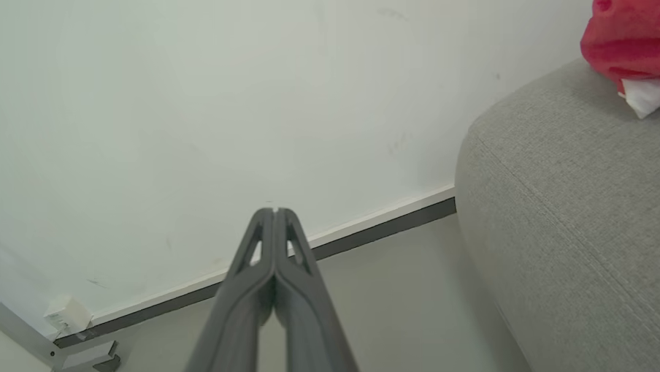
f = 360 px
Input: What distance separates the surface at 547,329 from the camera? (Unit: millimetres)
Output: Approximately 291mm
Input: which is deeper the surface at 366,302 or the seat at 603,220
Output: The surface at 366,302
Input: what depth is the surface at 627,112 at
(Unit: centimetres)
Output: Approximately 30.3cm
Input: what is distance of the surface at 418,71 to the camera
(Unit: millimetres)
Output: Approximately 642mm
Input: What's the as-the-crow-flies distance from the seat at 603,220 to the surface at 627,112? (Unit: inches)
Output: Approximately 4.0in
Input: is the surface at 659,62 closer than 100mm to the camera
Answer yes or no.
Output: No
